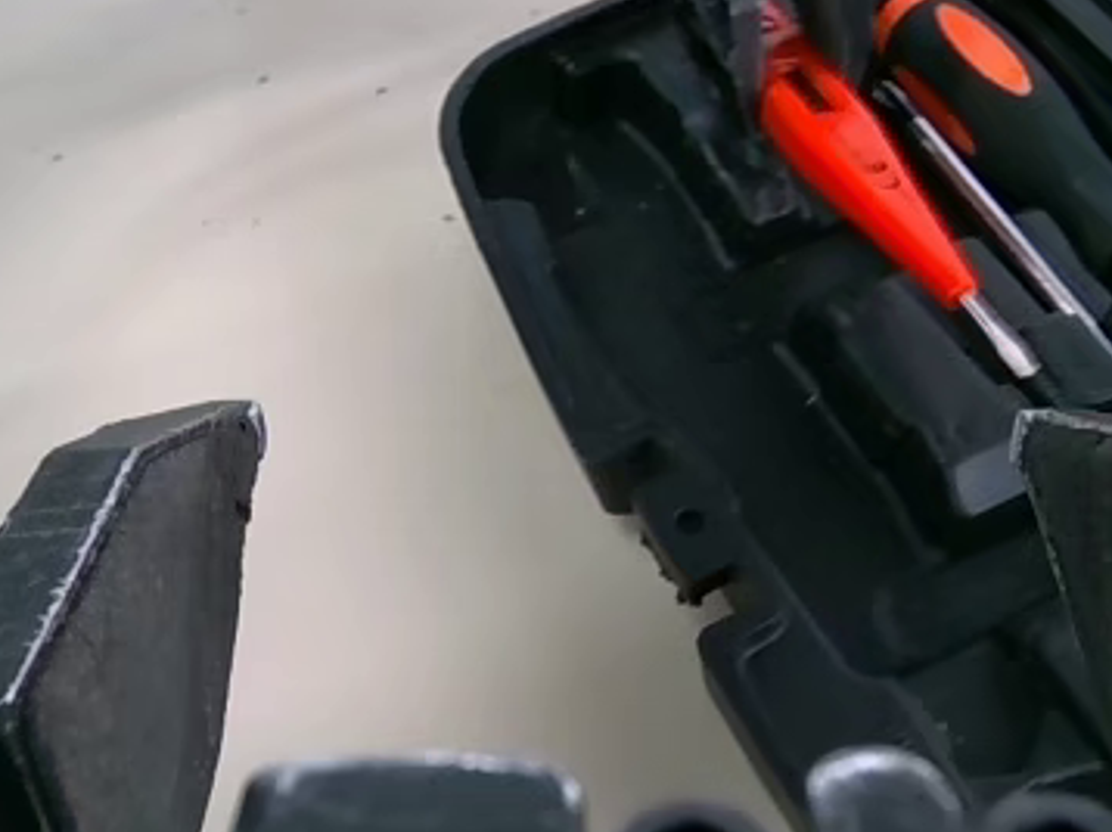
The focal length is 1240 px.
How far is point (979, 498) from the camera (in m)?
0.213
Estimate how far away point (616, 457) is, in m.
0.211
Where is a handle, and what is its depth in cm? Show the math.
Position in the image: (958, 63)
Edges: (980, 168), (1061, 87)
Size in the image = sqrt((1061 - 980)**2 + (168 - 87)**2) = 115 px
Actual size ~ 2.3 cm
Depth = focal length * actual size / size in the image = 1240 * 2.3 / 115 = 24.8 cm
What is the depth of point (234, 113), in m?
0.301
